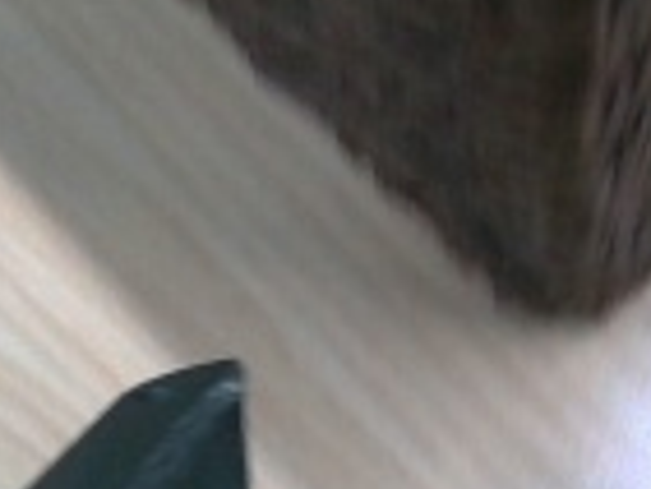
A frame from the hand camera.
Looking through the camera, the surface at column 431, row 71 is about 10.7 cm away.
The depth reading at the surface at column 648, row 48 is 9.0 cm.
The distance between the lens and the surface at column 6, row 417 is 14.9 cm.
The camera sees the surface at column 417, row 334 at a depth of 14.2 cm.
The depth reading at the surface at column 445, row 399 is 13.7 cm.
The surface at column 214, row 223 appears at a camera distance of 15.6 cm.
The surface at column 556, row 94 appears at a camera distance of 8.9 cm.
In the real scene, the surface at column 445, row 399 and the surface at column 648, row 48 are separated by 6.3 cm, point to point.
